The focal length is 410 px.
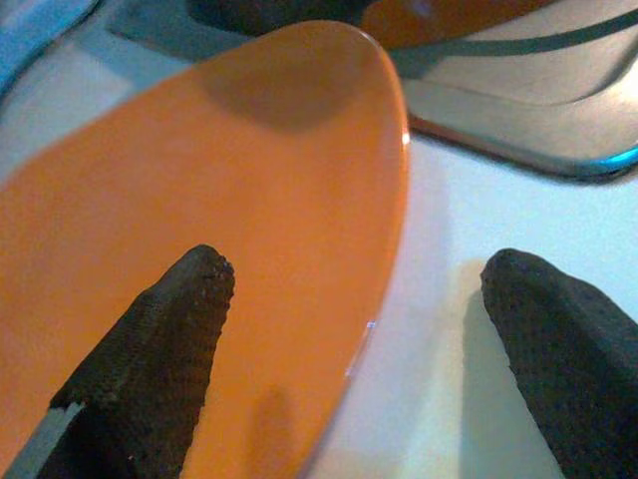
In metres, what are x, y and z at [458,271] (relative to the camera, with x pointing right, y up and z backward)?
(0.039, -0.009, -0.118)

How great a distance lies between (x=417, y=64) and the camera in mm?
167

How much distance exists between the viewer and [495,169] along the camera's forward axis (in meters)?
0.128

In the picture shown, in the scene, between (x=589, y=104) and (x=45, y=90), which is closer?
(x=589, y=104)

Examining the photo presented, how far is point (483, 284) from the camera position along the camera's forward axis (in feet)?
0.316

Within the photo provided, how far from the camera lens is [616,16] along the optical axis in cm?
14.0

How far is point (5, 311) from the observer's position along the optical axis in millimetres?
194

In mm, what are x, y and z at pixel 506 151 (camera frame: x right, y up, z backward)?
(59, 29, -128)

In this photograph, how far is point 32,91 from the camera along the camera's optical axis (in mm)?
378

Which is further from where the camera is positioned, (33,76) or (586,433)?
(33,76)

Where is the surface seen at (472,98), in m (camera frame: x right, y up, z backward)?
(0.054, 0.052, -0.146)

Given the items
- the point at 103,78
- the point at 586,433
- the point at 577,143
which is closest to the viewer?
the point at 586,433

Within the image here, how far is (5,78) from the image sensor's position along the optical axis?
14.57 inches

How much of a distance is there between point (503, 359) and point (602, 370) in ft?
0.139

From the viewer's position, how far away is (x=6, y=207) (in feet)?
0.685

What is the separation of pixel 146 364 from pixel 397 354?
0.071 metres

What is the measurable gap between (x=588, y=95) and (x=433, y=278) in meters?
0.080

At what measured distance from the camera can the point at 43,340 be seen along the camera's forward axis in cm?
18.2

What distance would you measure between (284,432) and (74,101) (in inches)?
13.31

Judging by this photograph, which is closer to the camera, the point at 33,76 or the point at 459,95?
the point at 459,95

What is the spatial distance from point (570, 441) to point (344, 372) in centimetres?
5.1

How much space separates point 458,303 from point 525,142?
5.7cm

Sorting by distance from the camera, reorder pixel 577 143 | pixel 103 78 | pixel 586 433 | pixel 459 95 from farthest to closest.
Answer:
pixel 103 78 → pixel 459 95 → pixel 577 143 → pixel 586 433
